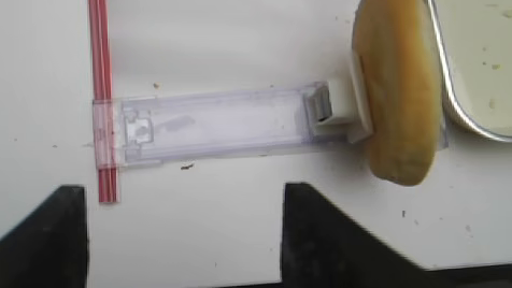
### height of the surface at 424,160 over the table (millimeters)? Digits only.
83

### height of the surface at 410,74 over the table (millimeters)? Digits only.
95

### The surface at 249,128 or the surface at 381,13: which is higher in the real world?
surface at 381,13

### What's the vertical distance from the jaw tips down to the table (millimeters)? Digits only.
171

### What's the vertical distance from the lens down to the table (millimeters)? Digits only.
295

